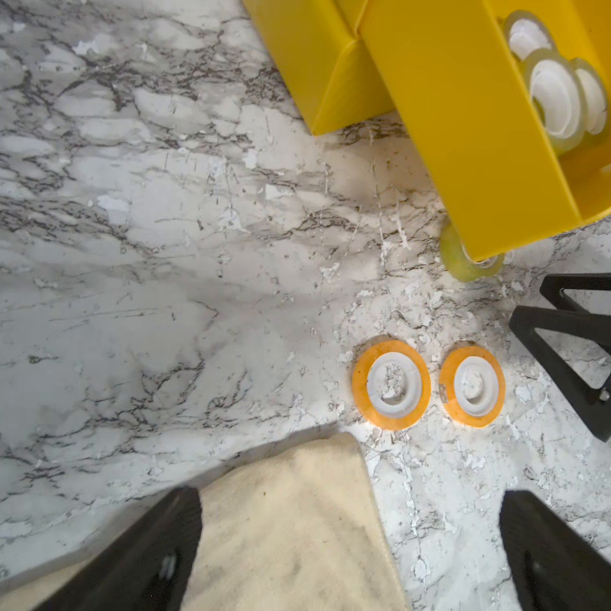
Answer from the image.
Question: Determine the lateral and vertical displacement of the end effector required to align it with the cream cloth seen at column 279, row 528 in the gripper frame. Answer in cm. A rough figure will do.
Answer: 4 cm left; 10 cm down

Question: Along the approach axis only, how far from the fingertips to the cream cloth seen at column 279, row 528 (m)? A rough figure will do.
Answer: 0.05 m

